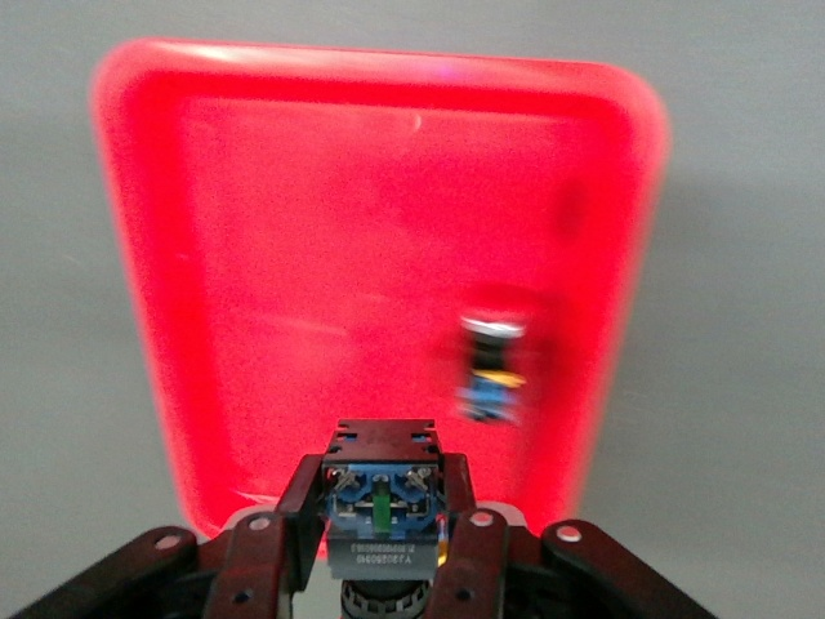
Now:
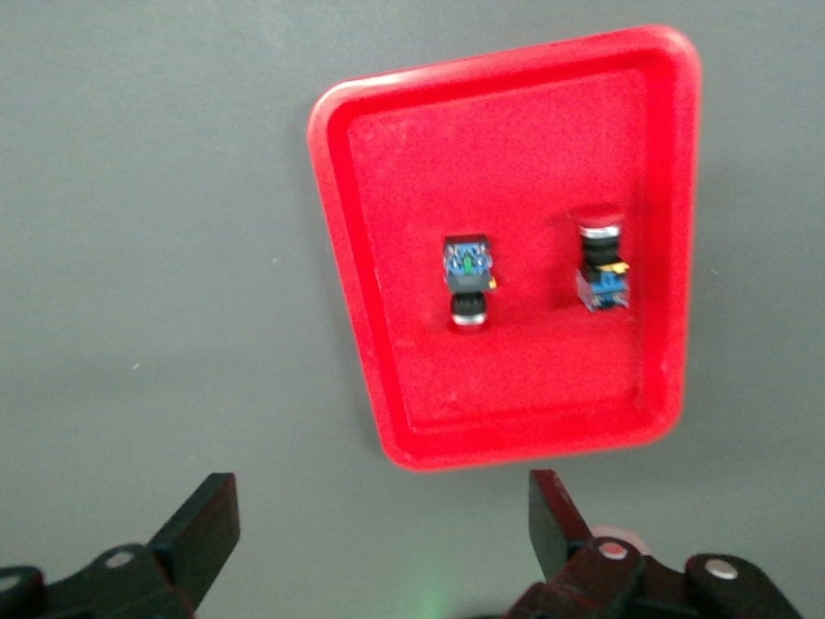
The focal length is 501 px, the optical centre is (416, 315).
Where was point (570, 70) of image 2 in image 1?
[491, 100]
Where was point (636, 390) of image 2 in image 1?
[515, 505]
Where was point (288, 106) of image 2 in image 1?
[87, 56]
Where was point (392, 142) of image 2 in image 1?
[236, 142]
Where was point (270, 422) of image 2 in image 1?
[56, 454]
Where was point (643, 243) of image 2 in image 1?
[554, 343]
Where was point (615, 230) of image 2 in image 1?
[513, 329]
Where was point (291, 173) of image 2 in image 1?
[92, 153]
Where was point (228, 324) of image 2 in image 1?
[1, 329]
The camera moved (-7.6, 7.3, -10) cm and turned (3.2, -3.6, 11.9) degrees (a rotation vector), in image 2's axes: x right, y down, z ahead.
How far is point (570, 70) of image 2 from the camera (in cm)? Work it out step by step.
Match in image 1: (491, 100)
Lens distortion: small
Corrected for the turn = (491, 100) rotated by (-3.2, 3.6, -11.9) degrees = (479, 117)
Parallax in x = 479 - 570 = -91 px
Pixels from centre = 479 - 416 = 63 px
Depth = (focal length * move right - pixels from centre * move ahead) / parallax = (501 * (-7.6) - 63 * (-10)) / (-91) = (-3807.6 - (-630)) / (-91) = -3177.6 / (-91) = 34.9 cm
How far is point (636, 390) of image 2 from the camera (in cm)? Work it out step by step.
Match in image 1: (515, 505)
Lens distortion: small
Corrected for the turn = (515, 505) rotated by (-3.2, 3.6, -11.9) degrees = (592, 512)
Parallax in y = 512 - 390 = 122 px
Pixels from centre = 512 - 315 = 197 px
Depth = (focal length * move down - pixels from centre * move ahead) / parallax = (501 * 7.3 - 197 * (-10)) / 122 = (3657.3 - (-1970)) / 122 = 5627.3 / 122 = 46.1 cm
